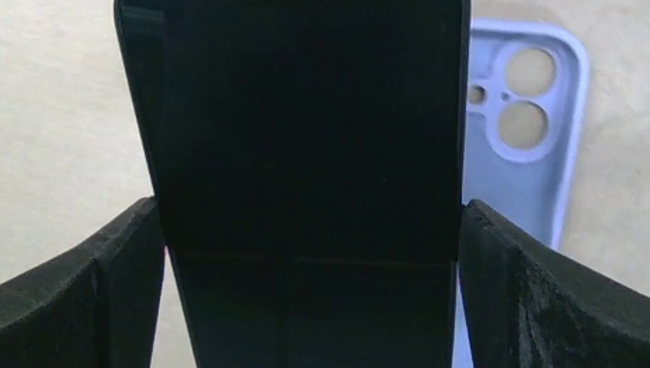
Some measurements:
How much distance separates the camera from the spot at (451, 163)?
1. 0.134 m
2. 0.072 m
1
Does the spot at (556, 326) fall at a range of less than 0.04 m from the camera?
1. No
2. Yes
1
depth check: the spot at (390, 356) vs the spot at (541, 6), which is farther
1. the spot at (390, 356)
2. the spot at (541, 6)
2
Any idea how far the spot at (329, 155) is from the spot at (556, 326)?
1. 0.063 m
2. 0.041 m
1
Q: distance between the spot at (541, 6) and the spot at (451, 163)?
1. 0.022 m
2. 0.043 m
3. 0.087 m
4. 0.011 m
3
distance camera the spot at (24, 4)
1. 0.213 m
2. 0.314 m
3. 0.677 m
4. 0.461 m
1
